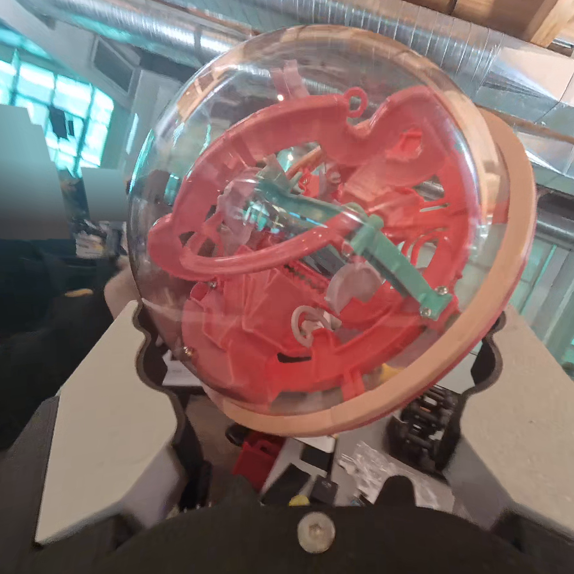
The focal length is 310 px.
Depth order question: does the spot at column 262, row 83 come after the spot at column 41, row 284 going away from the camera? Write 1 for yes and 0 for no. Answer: 0
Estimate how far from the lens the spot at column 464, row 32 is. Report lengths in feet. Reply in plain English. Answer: About 7.0 feet from the camera.
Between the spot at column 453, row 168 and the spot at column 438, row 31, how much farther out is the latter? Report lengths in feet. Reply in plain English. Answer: I'd say 6.8 feet.
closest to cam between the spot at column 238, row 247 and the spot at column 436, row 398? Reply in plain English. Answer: Going with the spot at column 238, row 247.
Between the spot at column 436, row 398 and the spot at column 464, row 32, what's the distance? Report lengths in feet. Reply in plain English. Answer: 7.8 feet
